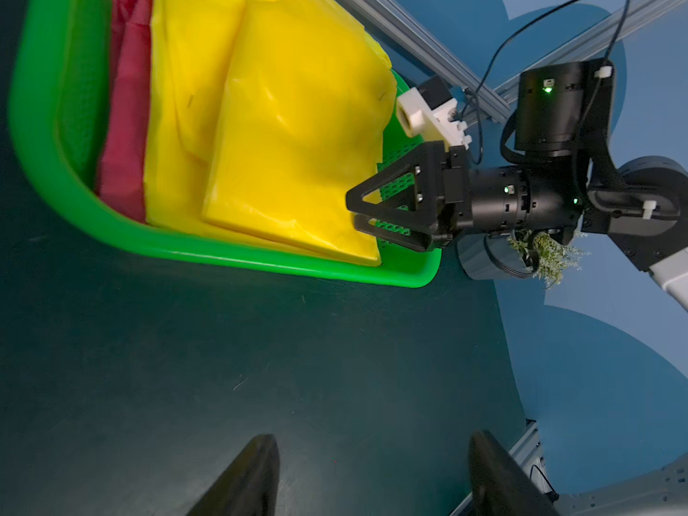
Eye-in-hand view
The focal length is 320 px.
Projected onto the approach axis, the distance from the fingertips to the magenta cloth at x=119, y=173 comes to 158 millimeters.
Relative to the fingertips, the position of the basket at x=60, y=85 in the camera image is higher.
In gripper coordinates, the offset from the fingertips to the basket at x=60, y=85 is 169 millimeters left, 83 millimeters up and 123 millimeters forward.
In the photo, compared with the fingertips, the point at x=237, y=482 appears lower.
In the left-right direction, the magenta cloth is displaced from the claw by 183 millimeters left.
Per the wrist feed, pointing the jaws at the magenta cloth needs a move up.
